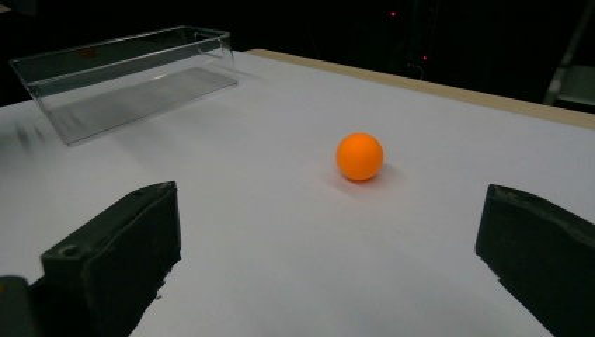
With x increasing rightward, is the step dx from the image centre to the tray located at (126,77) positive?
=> No
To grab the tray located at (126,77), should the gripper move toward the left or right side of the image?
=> Left
